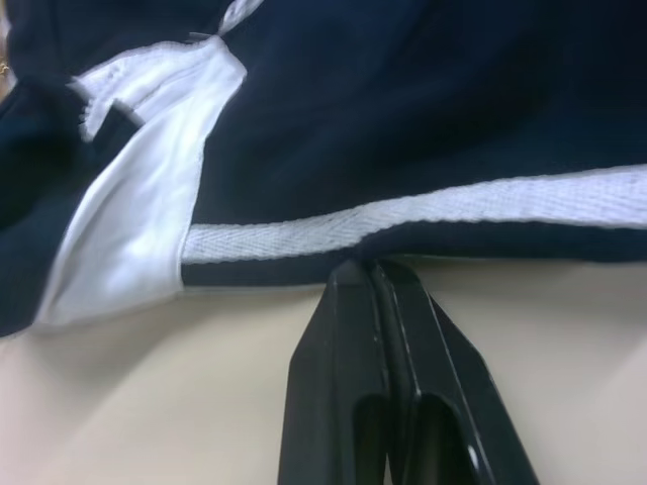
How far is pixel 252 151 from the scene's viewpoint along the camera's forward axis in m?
0.107

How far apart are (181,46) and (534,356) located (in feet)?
0.542

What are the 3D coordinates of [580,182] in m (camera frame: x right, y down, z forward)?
(0.047, -0.011, 0.072)

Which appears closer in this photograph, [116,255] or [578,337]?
[578,337]

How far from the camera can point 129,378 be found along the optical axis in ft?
0.413

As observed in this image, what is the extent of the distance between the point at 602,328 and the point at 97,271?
12.5 centimetres

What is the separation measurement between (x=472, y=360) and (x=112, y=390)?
12.0 cm

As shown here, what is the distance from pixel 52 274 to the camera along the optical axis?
112 millimetres

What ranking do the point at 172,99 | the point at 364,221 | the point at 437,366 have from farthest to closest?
the point at 172,99 > the point at 364,221 > the point at 437,366

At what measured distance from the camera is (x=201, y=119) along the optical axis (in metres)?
0.131

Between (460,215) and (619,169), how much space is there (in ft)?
0.093

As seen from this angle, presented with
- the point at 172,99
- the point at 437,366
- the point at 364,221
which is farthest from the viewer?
the point at 172,99

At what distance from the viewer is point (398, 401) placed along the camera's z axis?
6.0 cm

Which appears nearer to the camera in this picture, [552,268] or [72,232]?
[552,268]

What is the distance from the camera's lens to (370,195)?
0.091m

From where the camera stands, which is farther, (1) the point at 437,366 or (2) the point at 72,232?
(2) the point at 72,232

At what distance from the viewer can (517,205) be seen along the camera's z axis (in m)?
0.074

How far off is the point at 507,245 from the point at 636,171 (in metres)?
0.025

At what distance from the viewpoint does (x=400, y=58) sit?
9.5cm

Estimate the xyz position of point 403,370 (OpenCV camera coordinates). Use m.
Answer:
(0.012, 0.019, 0.061)

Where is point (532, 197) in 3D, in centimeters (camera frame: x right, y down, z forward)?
(3.9, -0.9, 7.3)

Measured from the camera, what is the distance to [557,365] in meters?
0.076
